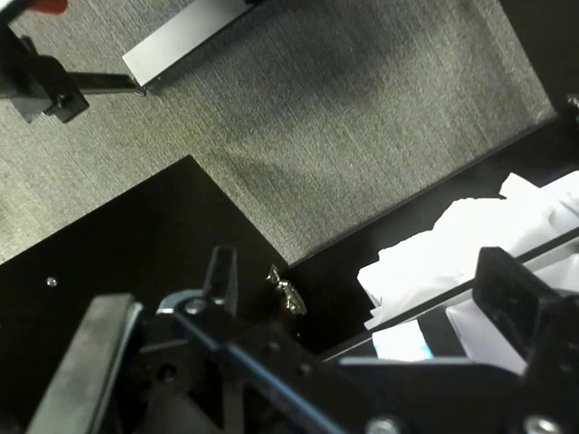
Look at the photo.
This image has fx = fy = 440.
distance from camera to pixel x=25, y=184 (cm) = 107.5
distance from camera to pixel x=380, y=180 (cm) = 101.2
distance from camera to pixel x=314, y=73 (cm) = 96.4
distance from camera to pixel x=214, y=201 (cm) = 86.9
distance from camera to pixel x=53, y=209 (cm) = 109.1
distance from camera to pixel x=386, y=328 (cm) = 55.7
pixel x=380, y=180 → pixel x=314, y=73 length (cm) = 27.9
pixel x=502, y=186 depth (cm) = 86.2
